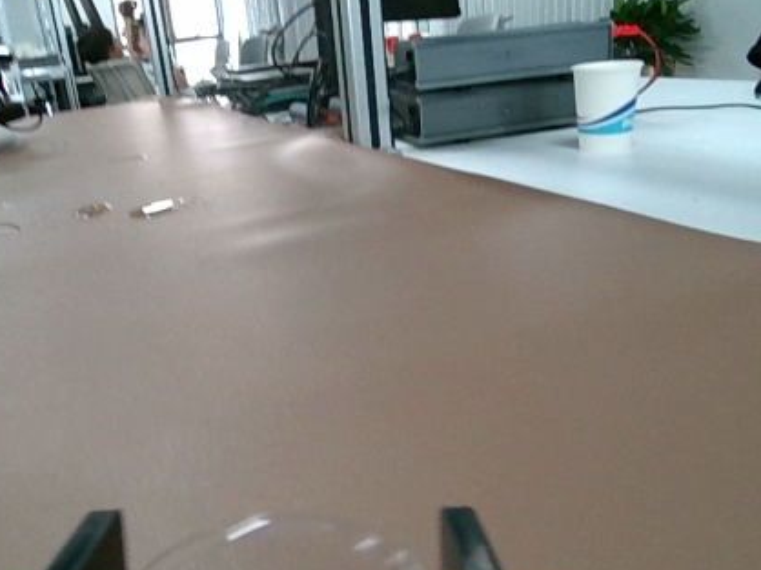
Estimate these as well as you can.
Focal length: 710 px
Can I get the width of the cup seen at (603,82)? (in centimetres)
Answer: ~5.6 cm
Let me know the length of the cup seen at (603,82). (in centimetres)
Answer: ~8.9 cm
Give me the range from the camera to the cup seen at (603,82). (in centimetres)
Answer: ~69.2 cm
